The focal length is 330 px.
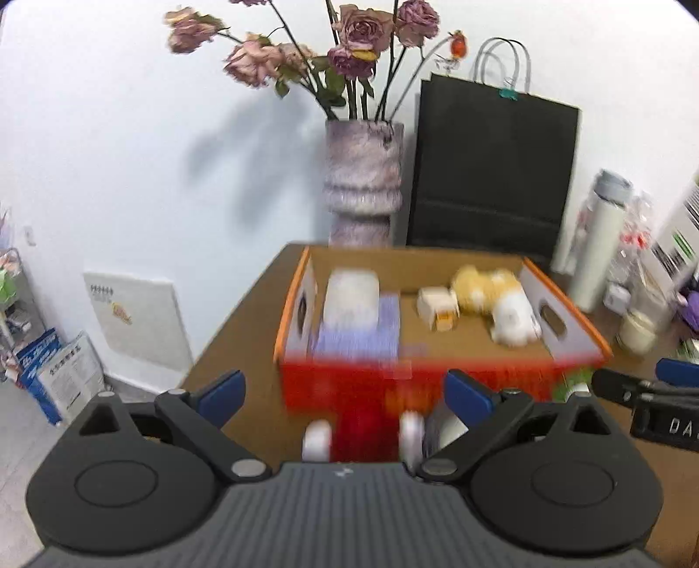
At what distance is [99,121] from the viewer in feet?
1.879

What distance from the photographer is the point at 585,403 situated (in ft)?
0.244

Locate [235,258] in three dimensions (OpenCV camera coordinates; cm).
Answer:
(-24.9, -7.5, 70.7)

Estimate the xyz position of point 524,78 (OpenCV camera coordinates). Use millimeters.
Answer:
(320, -383, 426)

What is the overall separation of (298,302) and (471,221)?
30.6 cm

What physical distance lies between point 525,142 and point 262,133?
468 millimetres

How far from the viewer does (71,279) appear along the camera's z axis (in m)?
0.849

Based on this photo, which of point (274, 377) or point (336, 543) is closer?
point (336, 543)

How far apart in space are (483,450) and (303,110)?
608 millimetres

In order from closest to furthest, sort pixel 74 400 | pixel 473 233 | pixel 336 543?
1. pixel 336 543
2. pixel 473 233
3. pixel 74 400

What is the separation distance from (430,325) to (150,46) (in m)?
0.808

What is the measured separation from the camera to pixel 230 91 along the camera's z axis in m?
0.526

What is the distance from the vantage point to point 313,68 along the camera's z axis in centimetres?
38.5

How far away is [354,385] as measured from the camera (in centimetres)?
24.8

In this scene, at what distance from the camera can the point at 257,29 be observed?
0.454 meters

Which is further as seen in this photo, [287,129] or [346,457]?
[287,129]

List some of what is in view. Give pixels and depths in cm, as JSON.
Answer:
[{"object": "black paper bag", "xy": [493, 171], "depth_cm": 43.3}, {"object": "desk", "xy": [245, 331], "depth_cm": 38.1}, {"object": "frosted white block", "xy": [351, 297], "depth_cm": 38.3}, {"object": "cardboard box", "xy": [563, 331], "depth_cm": 33.0}, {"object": "small white charger", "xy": [437, 306], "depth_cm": 38.3}, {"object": "purple cloth", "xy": [362, 338], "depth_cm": 36.1}]

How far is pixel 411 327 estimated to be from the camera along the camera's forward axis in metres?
0.396
